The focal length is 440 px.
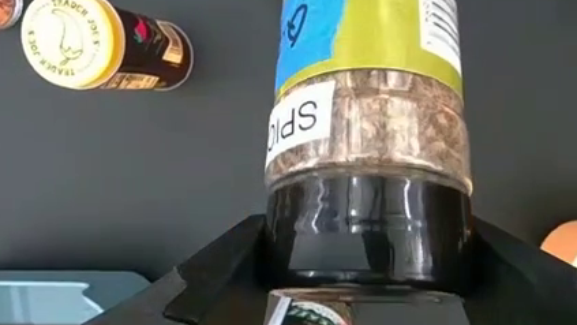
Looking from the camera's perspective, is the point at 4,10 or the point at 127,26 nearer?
the point at 127,26

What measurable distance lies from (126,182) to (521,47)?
1.010ft

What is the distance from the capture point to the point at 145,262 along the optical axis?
0.36 meters

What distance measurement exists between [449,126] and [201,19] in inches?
10.83

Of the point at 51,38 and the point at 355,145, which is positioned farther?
the point at 51,38

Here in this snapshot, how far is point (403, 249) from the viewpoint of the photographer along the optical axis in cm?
7.7

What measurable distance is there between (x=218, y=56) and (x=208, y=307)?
0.29m

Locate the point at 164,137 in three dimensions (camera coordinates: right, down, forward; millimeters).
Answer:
(-94, -19, 345)

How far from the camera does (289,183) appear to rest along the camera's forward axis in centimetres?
8.8

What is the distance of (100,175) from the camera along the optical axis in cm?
35.9

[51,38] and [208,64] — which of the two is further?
[208,64]

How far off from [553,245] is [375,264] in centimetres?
25.2

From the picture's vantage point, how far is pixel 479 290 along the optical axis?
0.278ft

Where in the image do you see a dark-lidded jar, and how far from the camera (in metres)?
(367, 119), 0.084 metres

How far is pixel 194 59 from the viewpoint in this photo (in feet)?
1.09

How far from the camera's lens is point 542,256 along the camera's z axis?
0.249ft

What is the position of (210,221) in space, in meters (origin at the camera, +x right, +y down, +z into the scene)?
(-0.059, 0.046, 0.348)

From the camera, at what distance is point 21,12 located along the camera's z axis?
35.0 centimetres
